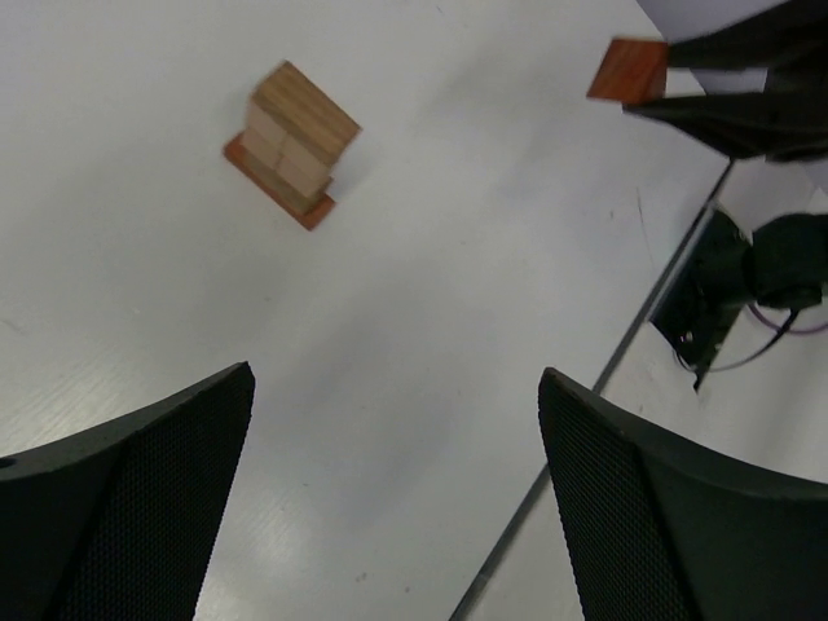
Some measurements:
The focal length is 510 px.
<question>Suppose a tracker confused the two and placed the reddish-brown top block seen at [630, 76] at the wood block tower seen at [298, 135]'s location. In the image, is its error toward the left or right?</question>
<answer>left</answer>
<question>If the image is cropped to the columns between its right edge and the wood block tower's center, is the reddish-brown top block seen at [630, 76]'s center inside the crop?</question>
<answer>yes</answer>
